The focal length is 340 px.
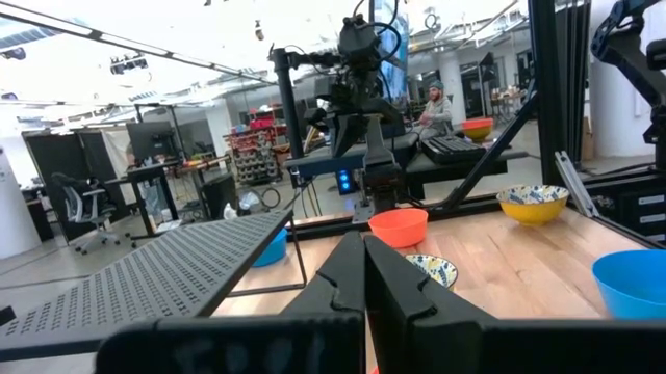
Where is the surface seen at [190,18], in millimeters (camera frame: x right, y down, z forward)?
(-1617, -1909, 3713)

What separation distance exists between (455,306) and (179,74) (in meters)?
4.728

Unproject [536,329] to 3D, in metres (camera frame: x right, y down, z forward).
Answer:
(0.022, 0.015, 0.036)

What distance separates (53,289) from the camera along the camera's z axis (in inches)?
106.91

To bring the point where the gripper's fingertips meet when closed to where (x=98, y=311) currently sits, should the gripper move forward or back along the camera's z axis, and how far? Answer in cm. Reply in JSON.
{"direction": "forward", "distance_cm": 21.2}

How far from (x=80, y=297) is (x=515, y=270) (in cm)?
51.8

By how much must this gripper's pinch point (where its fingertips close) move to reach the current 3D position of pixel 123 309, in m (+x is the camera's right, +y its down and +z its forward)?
(-0.210, 0.093, 0.203)

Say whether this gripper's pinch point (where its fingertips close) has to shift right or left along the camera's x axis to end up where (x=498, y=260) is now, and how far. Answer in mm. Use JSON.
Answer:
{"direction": "right", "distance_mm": 218}

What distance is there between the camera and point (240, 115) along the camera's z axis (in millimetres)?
4250

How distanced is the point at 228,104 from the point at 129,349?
4523 millimetres

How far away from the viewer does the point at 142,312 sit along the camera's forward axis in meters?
0.299

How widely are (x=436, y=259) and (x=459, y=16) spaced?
407.1cm

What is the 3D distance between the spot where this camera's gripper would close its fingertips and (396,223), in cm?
52.4

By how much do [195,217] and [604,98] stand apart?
4149 mm

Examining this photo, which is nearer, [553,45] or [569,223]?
[569,223]

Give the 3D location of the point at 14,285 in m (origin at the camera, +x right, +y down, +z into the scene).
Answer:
(-2.909, 0.865, 3.012)

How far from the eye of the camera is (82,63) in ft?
12.809

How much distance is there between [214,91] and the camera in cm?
418.5

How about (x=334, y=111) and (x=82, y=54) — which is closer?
(x=334, y=111)

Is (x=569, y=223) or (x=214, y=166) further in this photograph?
(x=214, y=166)

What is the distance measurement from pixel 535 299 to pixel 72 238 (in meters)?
4.588

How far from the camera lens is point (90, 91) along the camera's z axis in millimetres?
4040

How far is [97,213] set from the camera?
3.637 m

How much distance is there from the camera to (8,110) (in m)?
3.819

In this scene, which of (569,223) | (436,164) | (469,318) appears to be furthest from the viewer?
(436,164)

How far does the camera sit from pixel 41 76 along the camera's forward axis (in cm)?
382.5

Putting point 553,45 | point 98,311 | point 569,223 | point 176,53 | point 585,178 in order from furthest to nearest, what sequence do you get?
point 176,53, point 585,178, point 553,45, point 569,223, point 98,311
